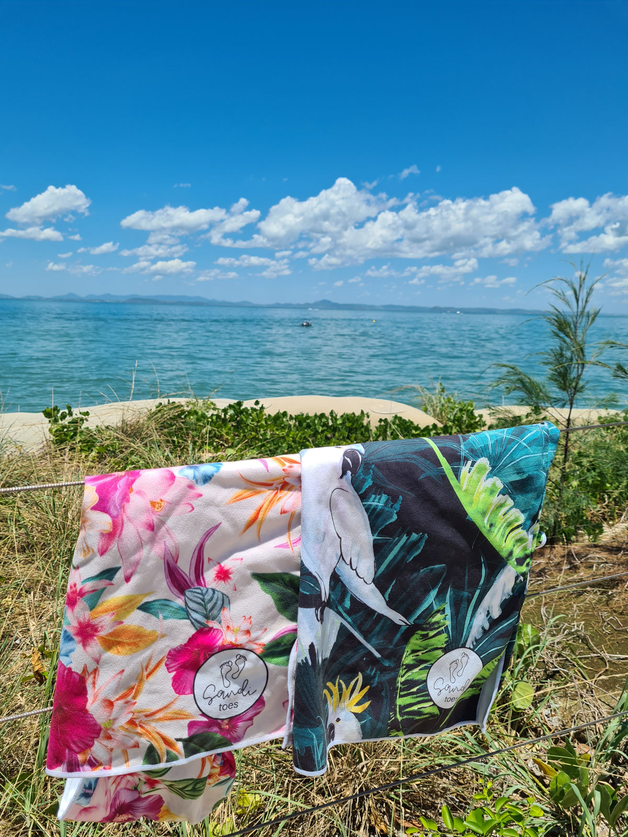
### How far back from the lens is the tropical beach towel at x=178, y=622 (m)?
1.26 metres.

